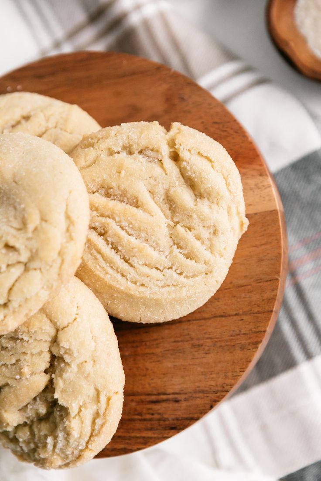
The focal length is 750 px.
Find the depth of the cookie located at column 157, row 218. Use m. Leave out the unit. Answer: 0.292
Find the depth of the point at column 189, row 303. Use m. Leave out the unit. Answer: 0.300
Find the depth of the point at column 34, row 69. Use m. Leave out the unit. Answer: 0.360
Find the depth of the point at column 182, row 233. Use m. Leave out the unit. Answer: 0.293
